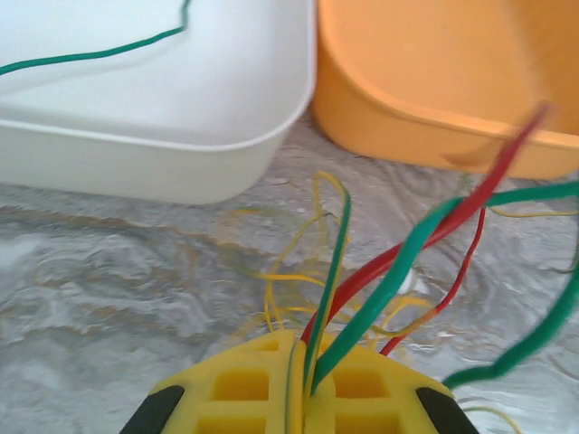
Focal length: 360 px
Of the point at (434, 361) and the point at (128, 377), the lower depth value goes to the point at (128, 377).
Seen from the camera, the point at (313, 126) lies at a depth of 25.0 centimeters.
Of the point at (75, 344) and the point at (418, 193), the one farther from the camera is the point at (418, 193).
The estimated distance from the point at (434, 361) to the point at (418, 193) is 11.1 centimeters.
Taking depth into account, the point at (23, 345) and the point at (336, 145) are 20.8 centimeters apart.
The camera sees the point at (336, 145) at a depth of 24.9 centimeters.
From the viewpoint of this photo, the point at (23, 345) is 16.1 centimeters away.
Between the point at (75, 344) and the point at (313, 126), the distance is 19.0 centimeters.
